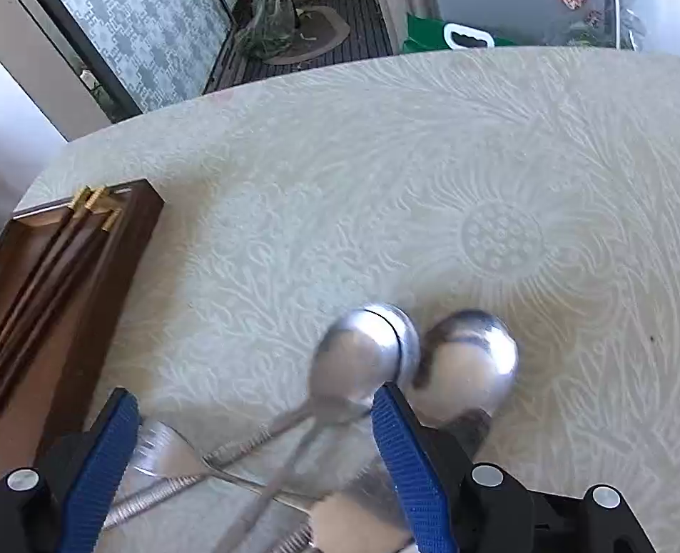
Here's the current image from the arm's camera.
Input: depth of the spot at <462, 537>
Don't use digits.
Output: seven centimetres
Input: The spot at <72, 169> is how far from the camera? Don't use digits.
Output: thirty-nine centimetres
Input: Based on this photo, what's the distance between the spot at <50, 382> and the spot at <37, 42>? Don't use digits.
Output: sixty-eight centimetres
Input: How much is the distance from the spot at <326, 48> to the spot at <462, 537>? Don't use digits.
Output: one hundred sixty-five centimetres
Input: Okay, the spot at <463, 429> versus the spot at <37, 42>: which one's closer to the camera?
Output: the spot at <463, 429>
Input: how far away is the spot at <346, 22> from the camera in this shot
Don't use digits.
Output: one hundred fifty-six centimetres
Input: What depth does the camera see the spot at <50, 382> at? Don't use digits.
Output: twenty-three centimetres
